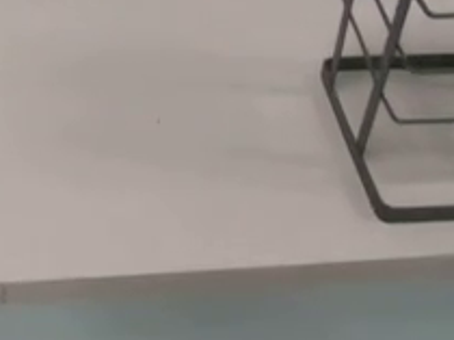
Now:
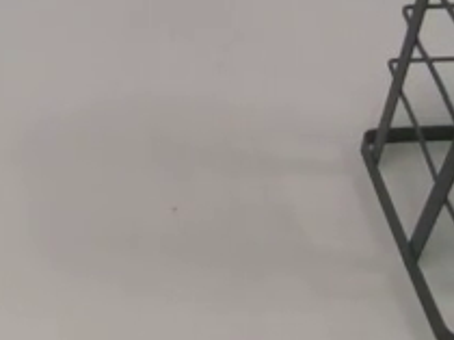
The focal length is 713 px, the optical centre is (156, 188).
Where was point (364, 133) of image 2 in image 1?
[322, 62]
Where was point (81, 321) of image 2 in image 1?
[78, 203]
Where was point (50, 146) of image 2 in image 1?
[50, 73]
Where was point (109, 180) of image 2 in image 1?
[101, 99]
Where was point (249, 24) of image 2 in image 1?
out of view
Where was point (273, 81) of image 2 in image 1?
[245, 23]
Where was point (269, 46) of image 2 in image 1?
out of view
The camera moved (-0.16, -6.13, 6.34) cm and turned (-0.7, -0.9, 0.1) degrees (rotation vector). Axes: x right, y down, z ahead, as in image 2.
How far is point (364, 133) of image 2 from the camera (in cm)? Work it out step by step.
Same point in image 1: (322, 62)
Lens distortion: small
Corrected for the turn = (322, 62) rotated by (0.7, 0.9, -0.1) degrees = (334, 52)
Parallax in y = 52 - 133 = -81 px
Pixels from centre = 52 - 188 = -136 px
Depth = (focal length · move down - pixels from centre · move ahead) / parallax = (713 · (-6.13) - (-136) · 6.34) / (-81) = (-4370.69 - (-862.24)) / (-81) = -3508.45 / (-81) = 43.3 cm
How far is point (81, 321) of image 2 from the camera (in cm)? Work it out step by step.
Same point in image 1: (78, 203)
Lens distortion: small
Corrected for the turn = (78, 203) rotated by (0.7, 0.9, -0.1) degrees = (89, 194)
Parallax in y = 194 - 321 = -127 px
Pixels from centre = 194 - 188 = 6 px
Depth = (focal length · move down - pixels from centre · move ahead) / parallax = (713 · (-6.13) - 6 · 6.34) / (-127) = (-4370.69 - 38.04) / (-127) = -4408.73 / (-127) = 34.7 cm
